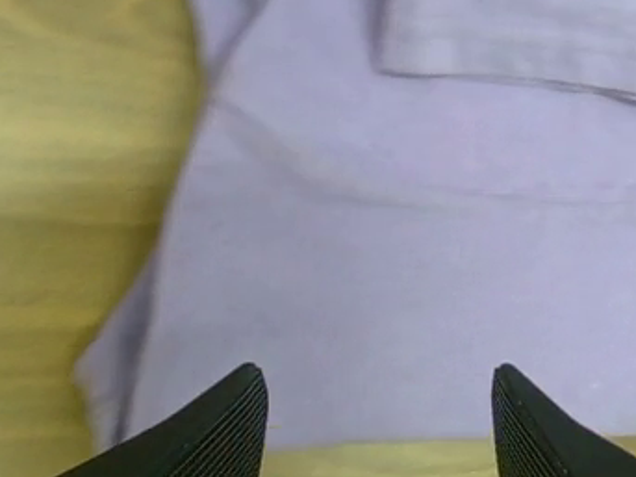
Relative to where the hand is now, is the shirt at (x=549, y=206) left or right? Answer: right
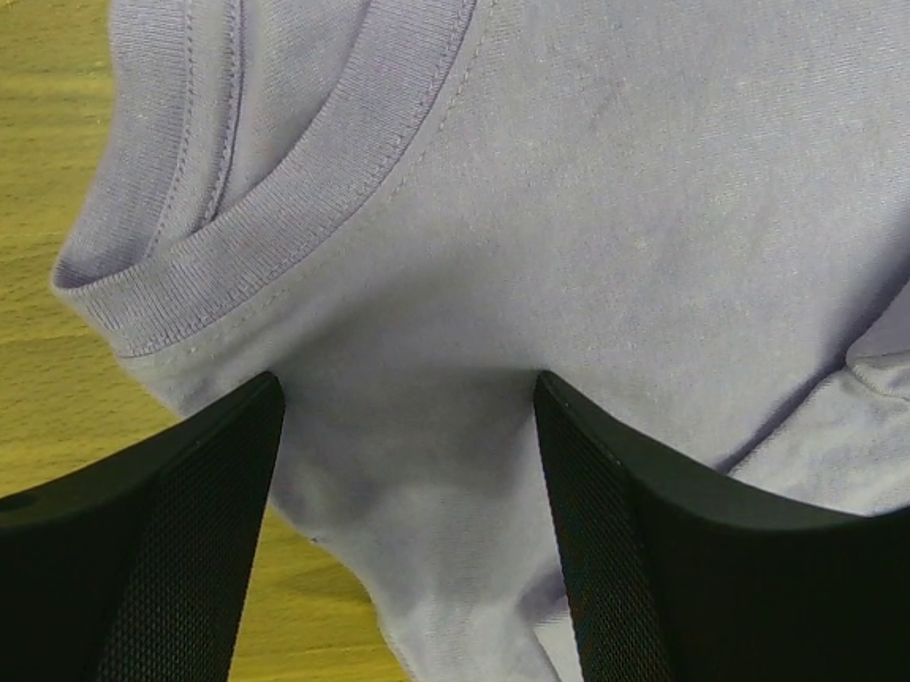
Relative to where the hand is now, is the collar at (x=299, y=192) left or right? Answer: left
